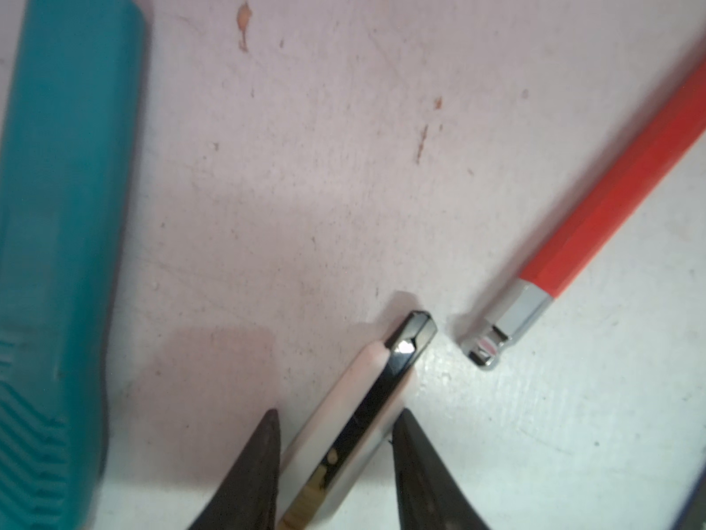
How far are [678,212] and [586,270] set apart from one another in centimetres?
3.3

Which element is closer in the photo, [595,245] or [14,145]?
[14,145]

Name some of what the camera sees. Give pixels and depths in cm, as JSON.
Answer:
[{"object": "chrome rod", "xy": [395, 362], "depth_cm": 9.2}, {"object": "teal handle", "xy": [46, 230], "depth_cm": 6.7}]

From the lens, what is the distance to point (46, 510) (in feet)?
0.256

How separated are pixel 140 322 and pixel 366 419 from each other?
74 mm

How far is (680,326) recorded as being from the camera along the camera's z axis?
4.24 inches

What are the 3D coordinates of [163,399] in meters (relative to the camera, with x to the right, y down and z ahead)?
(-0.060, 0.040, 0.090)

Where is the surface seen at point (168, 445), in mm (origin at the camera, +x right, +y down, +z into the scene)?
(-60, 54, 93)

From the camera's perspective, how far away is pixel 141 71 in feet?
0.237

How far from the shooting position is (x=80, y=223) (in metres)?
0.069

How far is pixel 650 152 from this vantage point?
87 mm

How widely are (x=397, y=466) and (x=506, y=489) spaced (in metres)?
0.052

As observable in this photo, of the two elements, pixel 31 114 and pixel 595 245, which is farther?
pixel 595 245

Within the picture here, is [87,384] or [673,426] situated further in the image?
[673,426]

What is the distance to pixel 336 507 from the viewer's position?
9.8 cm

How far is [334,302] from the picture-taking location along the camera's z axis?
92 mm

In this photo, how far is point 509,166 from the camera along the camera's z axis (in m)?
0.091

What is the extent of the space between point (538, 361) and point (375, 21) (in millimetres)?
110
